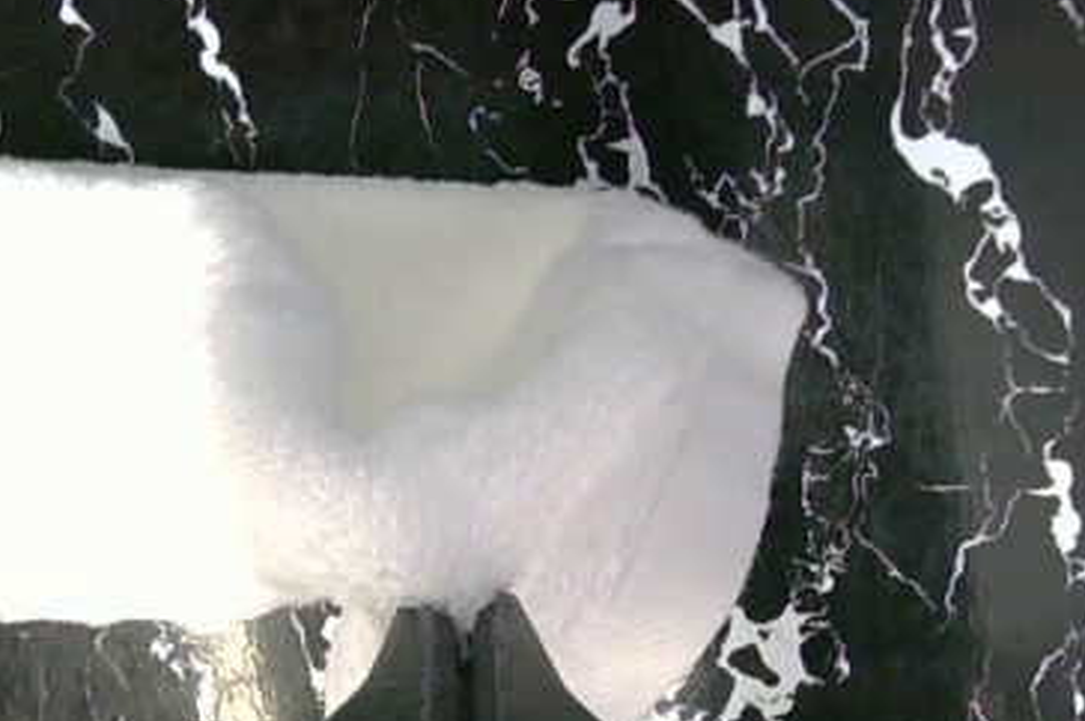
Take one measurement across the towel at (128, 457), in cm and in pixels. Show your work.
True size ≈ 12.3 cm
Opposite edges: (108, 620), (163, 173)
Size in the image = √((163 - 108)² + (620 - 173)²) = 450 px
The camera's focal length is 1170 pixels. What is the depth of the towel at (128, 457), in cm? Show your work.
Distance from the camera = focal length · true size / size in the image = 1170 · 12.3 / 450 = 32.0 cm
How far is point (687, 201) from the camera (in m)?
0.334
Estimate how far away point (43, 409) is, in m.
0.293
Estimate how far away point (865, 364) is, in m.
0.341
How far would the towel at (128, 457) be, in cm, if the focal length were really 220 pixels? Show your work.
Distance from the camera = focal length · true size / size in the image = 220 · 12.3 / 450 = 6.0 cm
